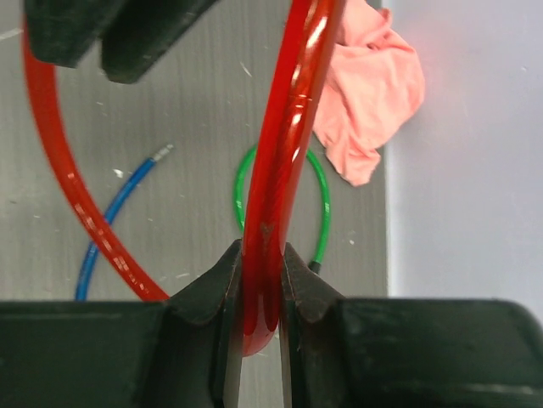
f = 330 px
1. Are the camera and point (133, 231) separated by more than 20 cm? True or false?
true
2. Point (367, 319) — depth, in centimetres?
3.3 cm
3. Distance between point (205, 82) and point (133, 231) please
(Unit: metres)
0.224 m
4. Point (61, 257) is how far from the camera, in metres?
0.367 m
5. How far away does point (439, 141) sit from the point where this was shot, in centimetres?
61.7 cm
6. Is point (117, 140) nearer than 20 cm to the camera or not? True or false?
false
